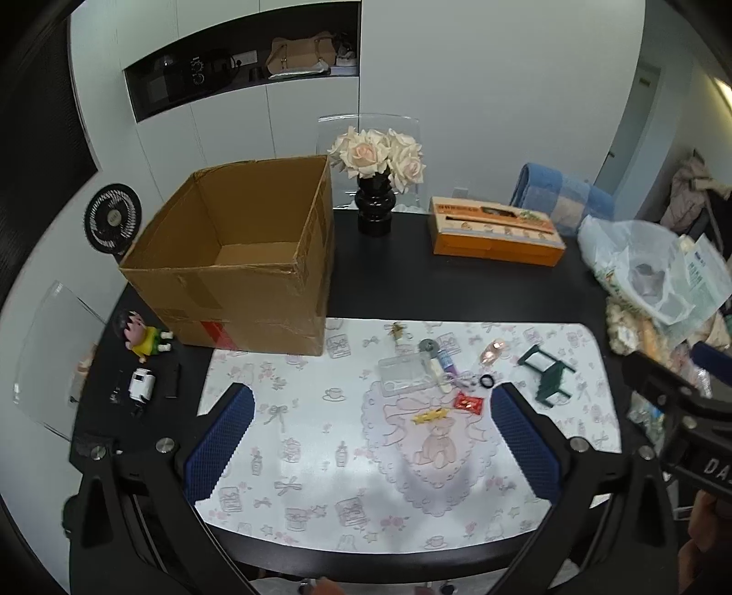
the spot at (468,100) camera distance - 39.2 in.
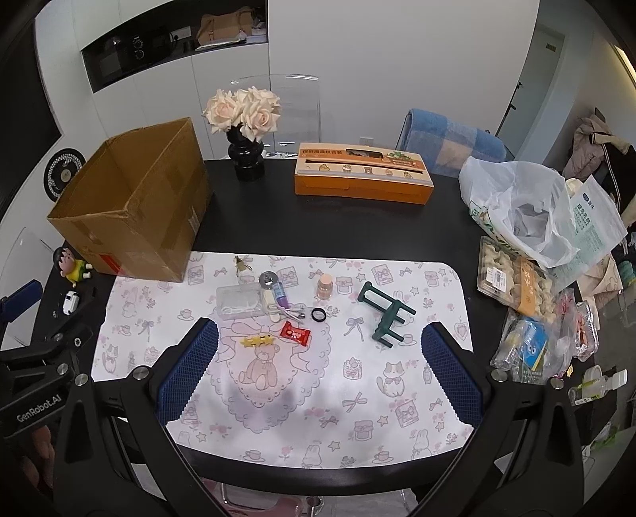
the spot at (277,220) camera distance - 21.4 in.
